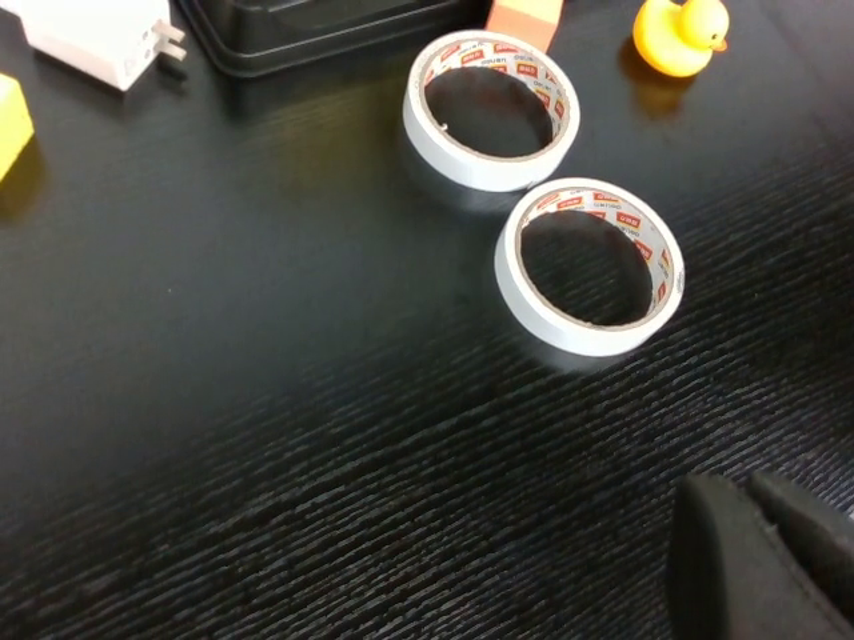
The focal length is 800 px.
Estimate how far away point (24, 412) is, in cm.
33.0
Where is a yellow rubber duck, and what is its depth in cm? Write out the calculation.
Position in the image: (677, 36)
Endpoints: (633, 38), (725, 38)
Span in the image = 725 - 633 = 92 px
Physical span ~ 5.3 cm
Distance = focal length * physical span / span in the image = 800 * 5.3 / 92 = 46.1 cm
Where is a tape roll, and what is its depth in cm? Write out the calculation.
Position in the image: (485, 50)
Endpoints: (406, 95), (576, 129)
Span in the image = sqrt((576 - 406)**2 + (129 - 95)**2) = 173 px
Physical span ~ 9.3 cm
Distance = focal length * physical span / span in the image = 800 * 9.3 / 173 = 43.0 cm
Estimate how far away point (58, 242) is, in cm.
36.7
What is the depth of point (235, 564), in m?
0.319
